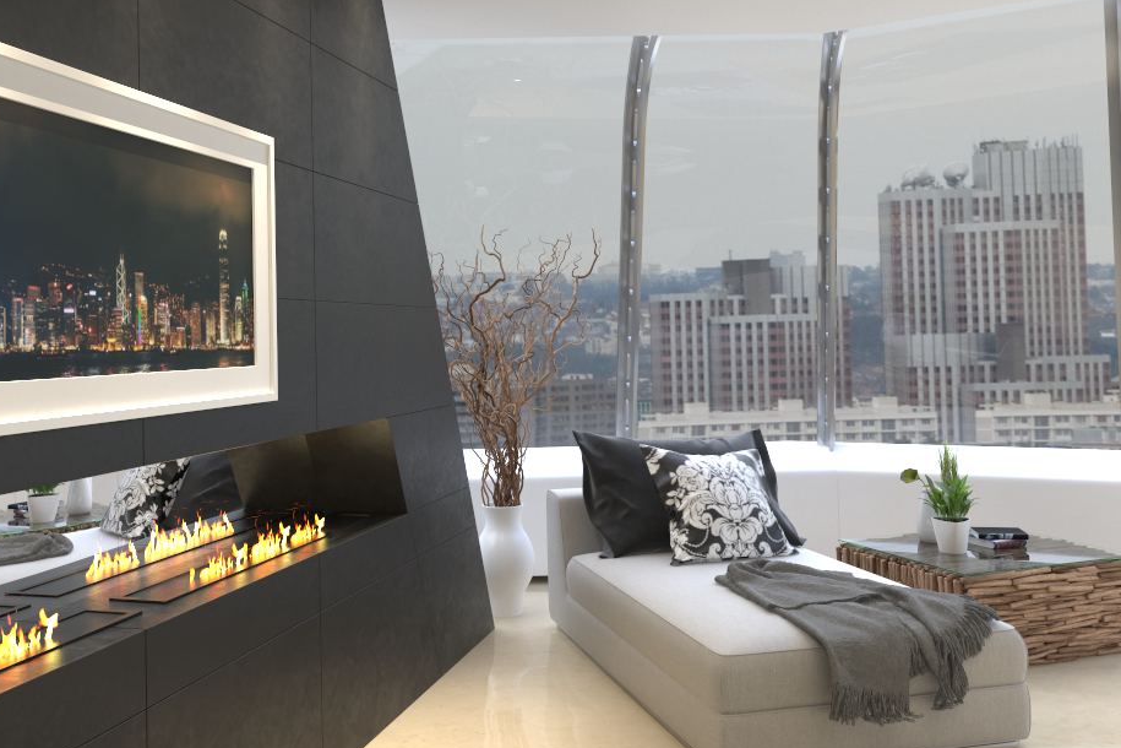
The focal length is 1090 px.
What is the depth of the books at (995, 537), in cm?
517.9
